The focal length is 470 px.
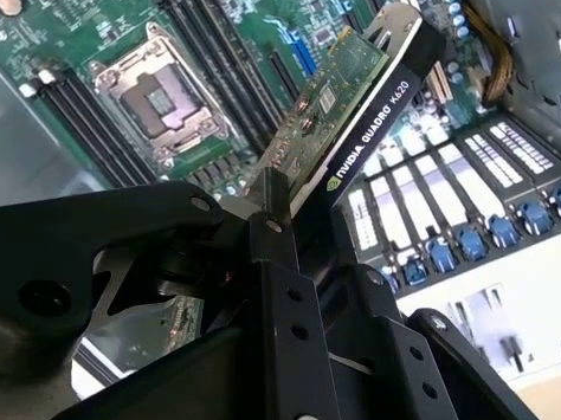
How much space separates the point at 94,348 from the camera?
1.008 ft

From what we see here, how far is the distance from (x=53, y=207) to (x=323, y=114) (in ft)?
0.310

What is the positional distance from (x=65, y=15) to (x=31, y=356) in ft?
1.128

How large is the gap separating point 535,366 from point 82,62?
1.909ft

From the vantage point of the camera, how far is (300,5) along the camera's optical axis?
0.337 meters

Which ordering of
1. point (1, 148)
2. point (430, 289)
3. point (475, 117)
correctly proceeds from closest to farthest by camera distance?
point (430, 289) < point (1, 148) < point (475, 117)

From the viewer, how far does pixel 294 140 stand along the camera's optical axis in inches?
6.58

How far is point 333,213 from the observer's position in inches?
5.70

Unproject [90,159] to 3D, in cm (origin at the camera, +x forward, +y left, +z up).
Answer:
(39.7, 16.1, 4.3)

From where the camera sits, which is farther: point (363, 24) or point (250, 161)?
point (250, 161)

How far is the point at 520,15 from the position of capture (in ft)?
0.897

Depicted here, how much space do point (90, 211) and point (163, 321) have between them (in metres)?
0.303

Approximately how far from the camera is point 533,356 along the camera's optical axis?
546 millimetres

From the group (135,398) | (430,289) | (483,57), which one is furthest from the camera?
(483,57)

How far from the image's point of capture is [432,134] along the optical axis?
38.4 centimetres

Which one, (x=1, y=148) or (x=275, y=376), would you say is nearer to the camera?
(x=275, y=376)

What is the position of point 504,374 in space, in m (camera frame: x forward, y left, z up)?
(0.557, -0.271, -0.199)

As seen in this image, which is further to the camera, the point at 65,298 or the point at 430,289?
the point at 430,289

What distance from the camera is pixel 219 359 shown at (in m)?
0.077

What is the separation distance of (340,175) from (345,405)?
7.7 cm

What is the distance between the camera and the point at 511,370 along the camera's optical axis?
0.552 meters

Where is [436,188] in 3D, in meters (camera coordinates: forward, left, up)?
(0.345, -0.114, 0.016)

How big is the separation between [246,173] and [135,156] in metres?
0.094
